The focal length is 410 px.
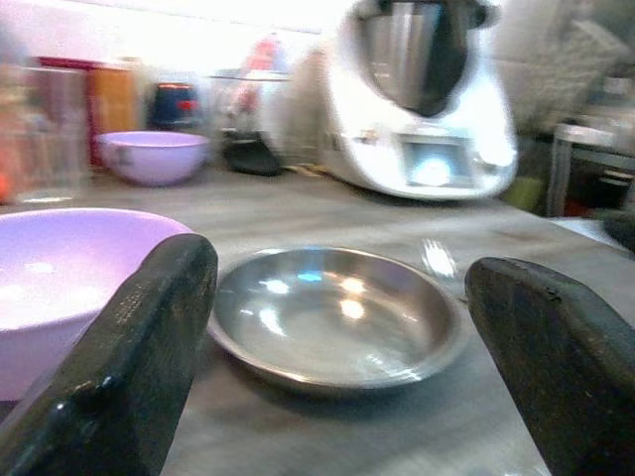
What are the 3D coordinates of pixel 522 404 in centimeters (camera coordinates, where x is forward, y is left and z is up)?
(8.1, -4.2, -3.4)

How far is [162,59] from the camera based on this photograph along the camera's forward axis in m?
0.68

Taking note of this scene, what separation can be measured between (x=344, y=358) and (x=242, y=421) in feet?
0.23

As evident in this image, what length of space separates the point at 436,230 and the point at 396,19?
32.9cm

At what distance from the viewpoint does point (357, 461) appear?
175 mm

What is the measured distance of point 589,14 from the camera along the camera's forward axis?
83.2cm

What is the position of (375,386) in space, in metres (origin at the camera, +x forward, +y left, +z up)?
(0.186, -0.026, -0.070)

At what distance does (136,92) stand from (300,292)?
1.648 ft

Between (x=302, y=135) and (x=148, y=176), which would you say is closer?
(x=148, y=176)

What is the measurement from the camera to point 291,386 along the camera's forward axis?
19.7 cm

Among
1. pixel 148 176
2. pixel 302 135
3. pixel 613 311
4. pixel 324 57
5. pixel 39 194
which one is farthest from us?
pixel 302 135

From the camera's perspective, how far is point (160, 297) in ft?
0.23

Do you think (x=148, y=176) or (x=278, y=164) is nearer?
(x=148, y=176)

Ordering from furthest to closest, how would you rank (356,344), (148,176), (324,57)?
(324,57) → (148,176) → (356,344)

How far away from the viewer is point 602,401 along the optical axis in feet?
0.20

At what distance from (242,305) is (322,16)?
2.211ft

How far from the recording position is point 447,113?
2.040ft

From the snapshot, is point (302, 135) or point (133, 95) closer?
point (133, 95)

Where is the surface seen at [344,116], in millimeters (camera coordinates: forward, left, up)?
(570, -37, 172)

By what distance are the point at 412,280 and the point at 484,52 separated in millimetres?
578

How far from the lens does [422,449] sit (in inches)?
7.23

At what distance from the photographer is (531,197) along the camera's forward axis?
0.85m
